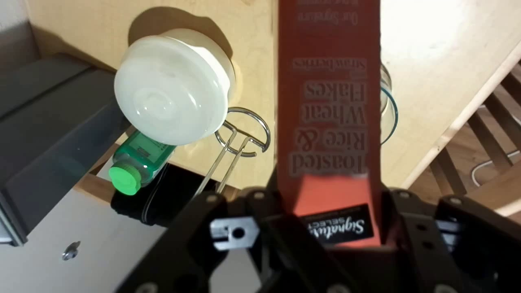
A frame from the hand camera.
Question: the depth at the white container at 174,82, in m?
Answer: 0.475 metres.

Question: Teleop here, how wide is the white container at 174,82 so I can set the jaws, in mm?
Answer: 184 millimetres.

